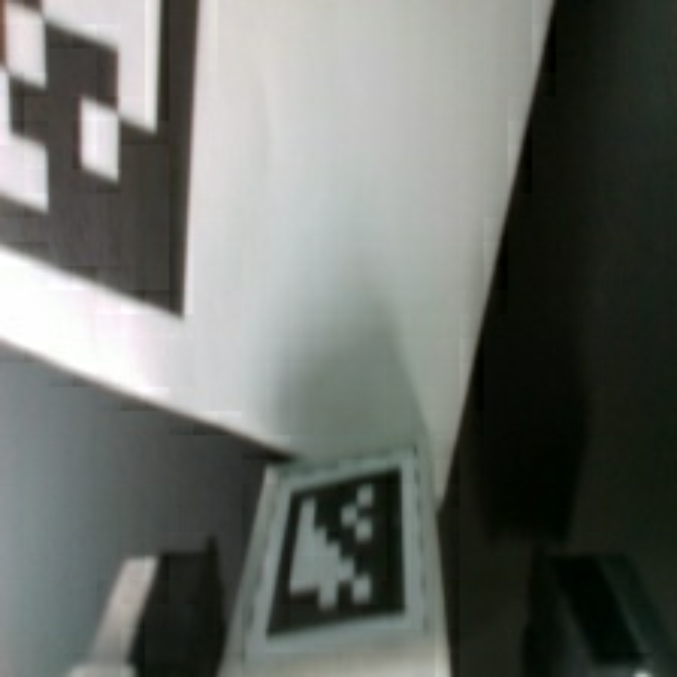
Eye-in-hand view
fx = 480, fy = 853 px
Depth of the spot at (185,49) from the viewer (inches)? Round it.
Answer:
Measured from the camera, the spot at (185,49) is 3 in away.
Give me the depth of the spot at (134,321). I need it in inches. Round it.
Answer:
The spot at (134,321) is at a depth of 3 in.
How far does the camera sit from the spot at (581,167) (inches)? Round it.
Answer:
The camera is separated from the spot at (581,167) by 3 in.
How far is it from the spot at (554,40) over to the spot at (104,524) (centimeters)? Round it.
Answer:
The actual distance between the spot at (554,40) and the spot at (104,524) is close to 10 cm.
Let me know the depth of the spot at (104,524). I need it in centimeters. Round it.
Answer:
The estimated depth of the spot at (104,524) from the camera is 10 cm.
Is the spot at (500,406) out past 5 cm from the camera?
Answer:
yes
